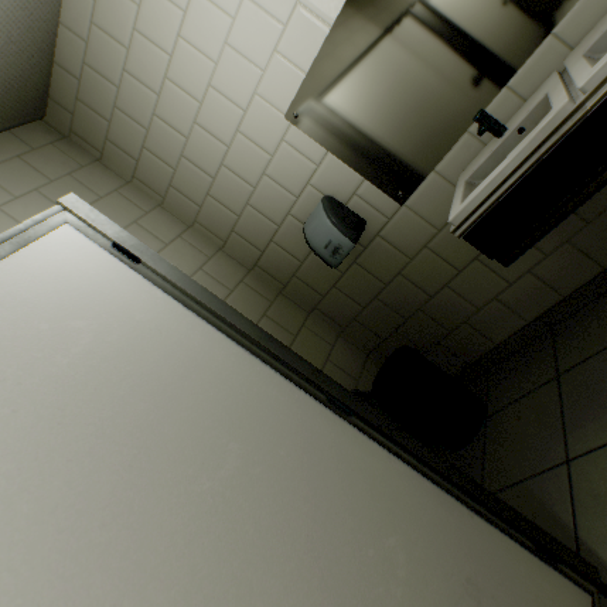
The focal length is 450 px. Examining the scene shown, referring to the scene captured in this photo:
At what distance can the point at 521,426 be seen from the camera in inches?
89.2

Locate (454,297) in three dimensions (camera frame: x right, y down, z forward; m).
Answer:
(0.90, -0.04, 2.66)

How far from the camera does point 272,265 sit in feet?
9.93

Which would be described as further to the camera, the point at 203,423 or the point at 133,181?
the point at 133,181

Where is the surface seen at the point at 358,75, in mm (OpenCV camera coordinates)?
(271, -1115, 2123)

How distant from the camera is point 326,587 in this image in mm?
948

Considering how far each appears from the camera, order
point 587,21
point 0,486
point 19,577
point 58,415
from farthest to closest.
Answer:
point 587,21 > point 58,415 > point 0,486 > point 19,577

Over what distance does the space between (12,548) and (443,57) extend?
220 cm

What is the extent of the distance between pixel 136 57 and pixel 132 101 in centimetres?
26

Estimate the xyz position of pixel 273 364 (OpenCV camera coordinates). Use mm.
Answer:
(-75, 154, 1202)

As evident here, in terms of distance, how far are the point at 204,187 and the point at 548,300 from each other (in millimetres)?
2144

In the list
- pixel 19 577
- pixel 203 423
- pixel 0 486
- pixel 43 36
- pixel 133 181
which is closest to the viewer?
pixel 19 577

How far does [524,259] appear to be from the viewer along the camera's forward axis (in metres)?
2.37

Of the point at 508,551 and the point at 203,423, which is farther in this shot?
the point at 508,551

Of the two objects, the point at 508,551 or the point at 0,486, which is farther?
the point at 508,551

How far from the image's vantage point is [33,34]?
2447 mm

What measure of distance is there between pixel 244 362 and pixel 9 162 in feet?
7.83

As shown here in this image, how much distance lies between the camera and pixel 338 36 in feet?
6.73

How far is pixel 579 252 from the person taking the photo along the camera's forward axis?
88.1 inches

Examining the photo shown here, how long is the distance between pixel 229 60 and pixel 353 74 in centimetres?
67

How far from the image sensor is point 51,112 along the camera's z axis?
9.66 feet

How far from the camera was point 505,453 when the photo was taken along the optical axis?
2.25m

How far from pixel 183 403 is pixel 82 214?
565mm
